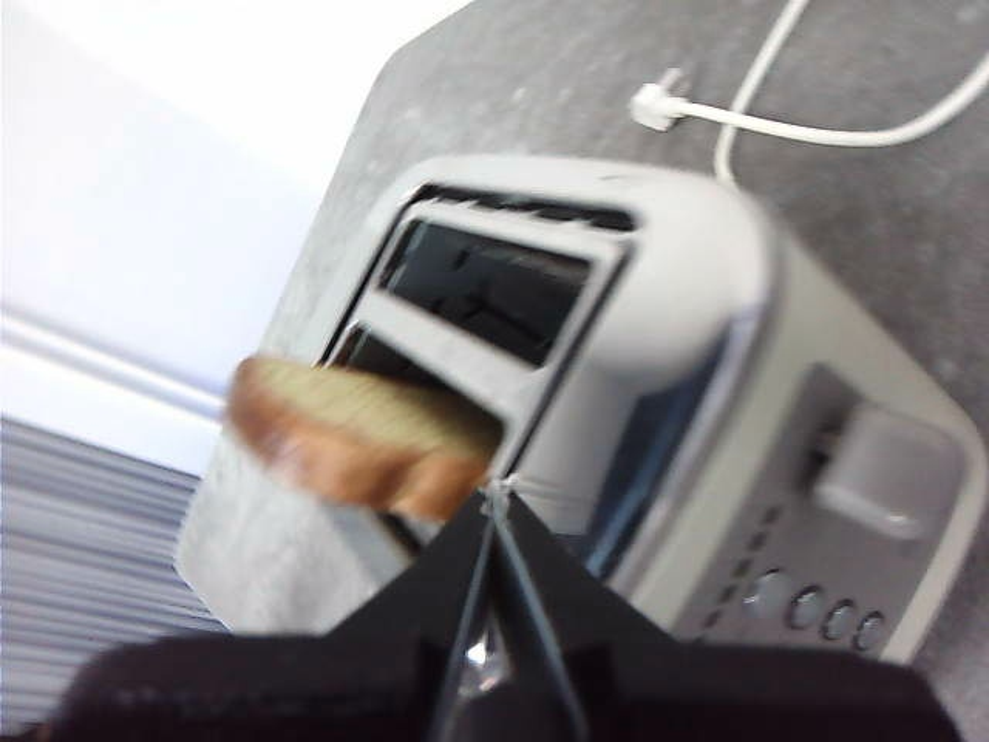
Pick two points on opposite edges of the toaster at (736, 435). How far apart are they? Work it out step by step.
Actual size ≈ 27.8 cm
Endpoints: (403, 175), (943, 596)
Apparent size = √((943 - 403)² + (596 - 175)²) = 685 px
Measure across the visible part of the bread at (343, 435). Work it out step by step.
Actual size ≈ 8.9 cm
Endpoints: (227, 409), (485, 467)
Apparent size = √((485 - 227)² + (467 - 409)²) = 264 px
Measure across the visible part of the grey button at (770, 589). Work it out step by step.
Actual size ≈ 1.3 cm
Endpoints: (757, 616), (780, 571)
Apparent size = √((780 - 757)² + (616 - 571)²) = 51 px
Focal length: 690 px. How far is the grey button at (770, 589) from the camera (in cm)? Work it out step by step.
Depth = focal length × actual size / apparent size = 690 × 1.3 / 51 = 17.6 cm
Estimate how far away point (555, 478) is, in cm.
18.1
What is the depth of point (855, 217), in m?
0.36
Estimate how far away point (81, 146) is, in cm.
121.1
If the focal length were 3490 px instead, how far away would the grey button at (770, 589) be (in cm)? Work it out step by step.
Depth = focal length × actual size / apparent size = 3490 × 1.3 / 51 = 89.0 cm
